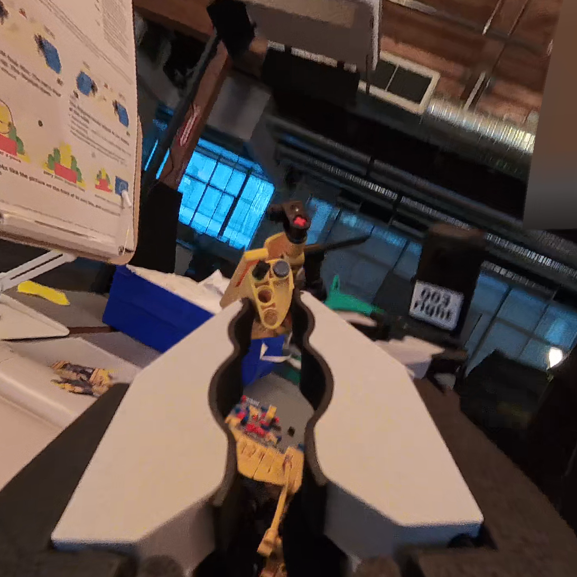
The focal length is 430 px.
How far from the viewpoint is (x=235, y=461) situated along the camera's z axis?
0.240 ft

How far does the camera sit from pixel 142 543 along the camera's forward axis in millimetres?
58

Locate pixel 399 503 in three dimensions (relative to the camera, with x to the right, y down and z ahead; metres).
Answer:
(0.018, 0.035, 0.065)

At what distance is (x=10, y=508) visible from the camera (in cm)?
6.3

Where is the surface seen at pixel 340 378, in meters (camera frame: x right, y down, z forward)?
(0.011, 0.021, 0.094)

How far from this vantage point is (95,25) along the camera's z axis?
21.90 inches

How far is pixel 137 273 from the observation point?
717 millimetres

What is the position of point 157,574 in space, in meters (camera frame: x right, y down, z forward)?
(-0.018, 0.040, 0.053)

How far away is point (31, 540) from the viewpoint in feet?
0.190

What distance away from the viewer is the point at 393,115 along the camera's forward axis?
152.38 inches

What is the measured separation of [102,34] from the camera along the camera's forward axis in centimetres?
57.0

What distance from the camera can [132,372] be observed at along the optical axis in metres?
0.542
